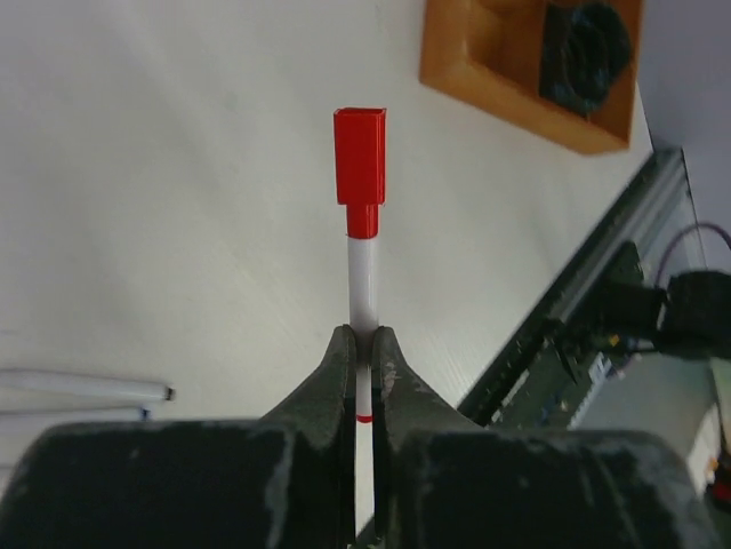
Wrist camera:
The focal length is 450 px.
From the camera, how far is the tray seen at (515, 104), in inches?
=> Close to 14.6 inches.
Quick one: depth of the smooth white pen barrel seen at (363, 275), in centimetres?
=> The smooth white pen barrel seen at (363, 275) sits about 13.8 centimetres away.
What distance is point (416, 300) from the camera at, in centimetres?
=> It's roughly 36.3 centimetres from the lens.
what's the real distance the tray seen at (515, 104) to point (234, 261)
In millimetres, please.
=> They're about 263 millimetres apart.
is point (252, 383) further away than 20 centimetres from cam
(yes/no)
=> Yes
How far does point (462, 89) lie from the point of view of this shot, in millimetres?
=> Close to 353 millimetres.
